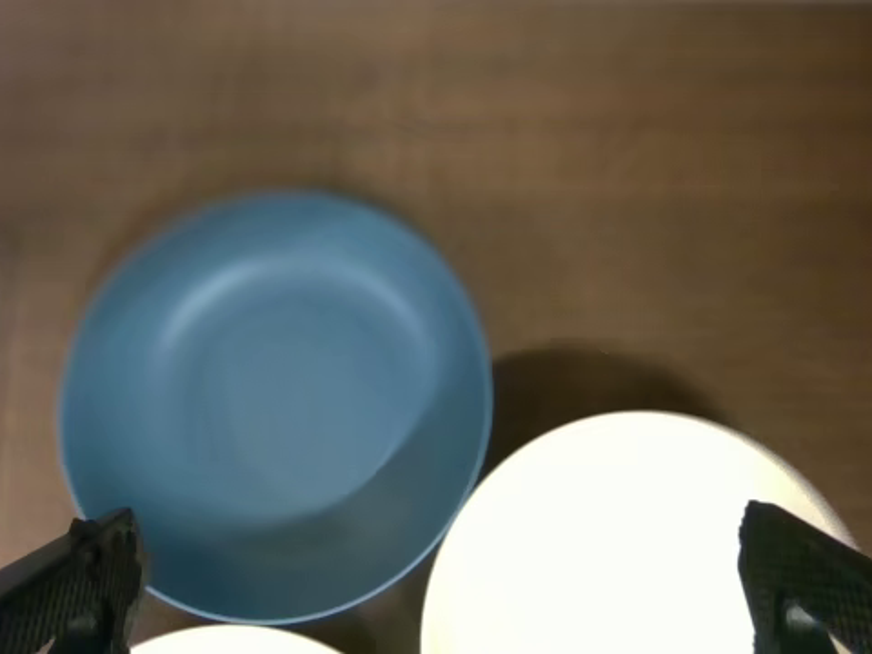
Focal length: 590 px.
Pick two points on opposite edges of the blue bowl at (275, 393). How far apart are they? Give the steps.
Physical size ≈ 19.9 cm
Opposite edges: (141, 249), (418, 564)
Apparent size = √((418 - 141)² + (564 - 249)²) = 419 px
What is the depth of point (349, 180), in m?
0.344
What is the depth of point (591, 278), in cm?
33.3
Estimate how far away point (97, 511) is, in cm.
26.4
